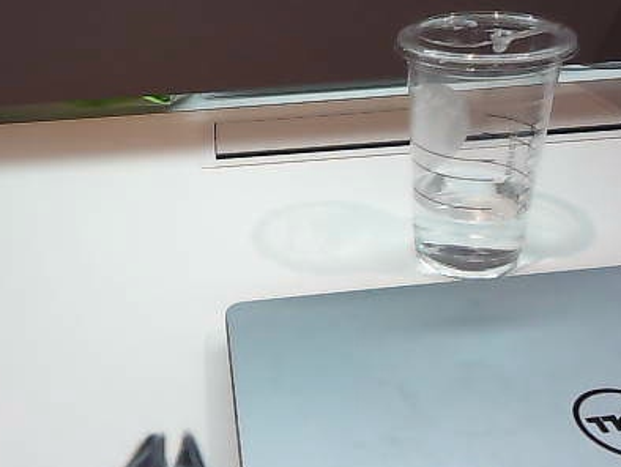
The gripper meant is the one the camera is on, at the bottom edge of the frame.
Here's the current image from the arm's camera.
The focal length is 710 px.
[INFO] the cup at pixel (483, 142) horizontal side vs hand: right
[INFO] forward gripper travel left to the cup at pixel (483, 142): 29.0 cm
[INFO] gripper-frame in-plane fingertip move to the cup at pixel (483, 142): 14.0 cm right, then 9.5 cm down
